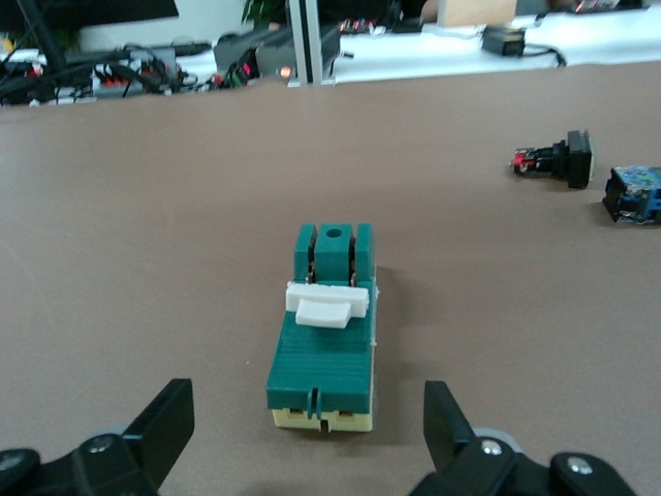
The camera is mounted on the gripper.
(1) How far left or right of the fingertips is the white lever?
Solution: right: 0.8 cm
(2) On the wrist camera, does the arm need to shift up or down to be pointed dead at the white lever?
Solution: up
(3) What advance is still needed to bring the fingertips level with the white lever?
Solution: 1.9 cm
